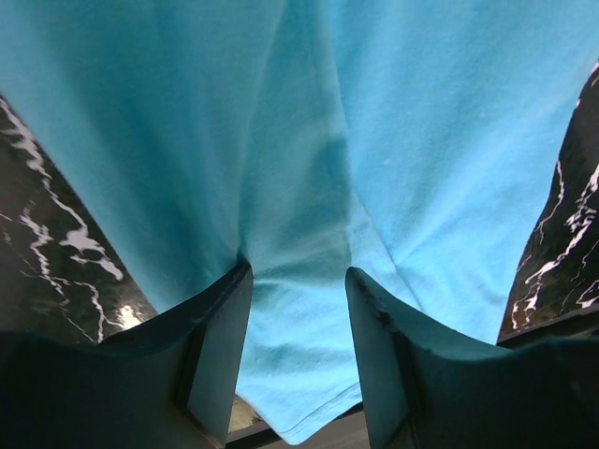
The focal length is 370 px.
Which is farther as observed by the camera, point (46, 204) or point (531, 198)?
point (531, 198)

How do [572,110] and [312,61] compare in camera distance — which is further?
[572,110]

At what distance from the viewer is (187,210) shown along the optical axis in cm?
12.5

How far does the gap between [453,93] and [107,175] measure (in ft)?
0.368

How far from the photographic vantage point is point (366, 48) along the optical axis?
10.4 cm

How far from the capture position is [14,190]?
10.4 centimetres

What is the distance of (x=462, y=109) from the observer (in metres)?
0.123

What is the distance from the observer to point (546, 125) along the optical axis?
13.8cm

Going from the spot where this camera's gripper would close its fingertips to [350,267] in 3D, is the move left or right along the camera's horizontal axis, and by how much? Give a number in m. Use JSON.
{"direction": "right", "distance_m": 0.022}

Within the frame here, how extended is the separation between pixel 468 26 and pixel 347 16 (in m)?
0.039

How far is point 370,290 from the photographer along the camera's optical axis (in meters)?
0.113

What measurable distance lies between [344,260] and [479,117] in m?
0.073

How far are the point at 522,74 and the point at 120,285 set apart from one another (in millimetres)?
162

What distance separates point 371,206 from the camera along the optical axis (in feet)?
0.459

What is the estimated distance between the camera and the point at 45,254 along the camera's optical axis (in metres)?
0.121

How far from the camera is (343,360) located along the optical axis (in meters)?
0.196

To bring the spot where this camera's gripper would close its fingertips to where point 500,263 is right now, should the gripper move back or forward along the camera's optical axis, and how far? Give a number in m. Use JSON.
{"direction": "forward", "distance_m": 0.030}

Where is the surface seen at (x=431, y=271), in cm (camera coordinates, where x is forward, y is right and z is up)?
(16.9, 6.1, -2.0)

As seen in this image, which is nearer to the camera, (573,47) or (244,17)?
(244,17)

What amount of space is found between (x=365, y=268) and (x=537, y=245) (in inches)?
4.45

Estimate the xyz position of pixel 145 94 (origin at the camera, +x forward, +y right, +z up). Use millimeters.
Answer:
(98, -42, 36)

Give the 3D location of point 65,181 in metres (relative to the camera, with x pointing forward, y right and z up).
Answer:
(0.107, -0.069, 0.014)

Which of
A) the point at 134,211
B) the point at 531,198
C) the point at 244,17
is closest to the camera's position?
the point at 244,17

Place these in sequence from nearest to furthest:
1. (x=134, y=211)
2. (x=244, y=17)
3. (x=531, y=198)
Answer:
(x=244, y=17)
(x=134, y=211)
(x=531, y=198)

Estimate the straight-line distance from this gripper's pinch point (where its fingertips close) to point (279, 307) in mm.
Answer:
22

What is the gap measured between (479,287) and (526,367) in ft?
0.542

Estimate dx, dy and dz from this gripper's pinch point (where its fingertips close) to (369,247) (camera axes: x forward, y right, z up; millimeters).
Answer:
(1, 30, 11)
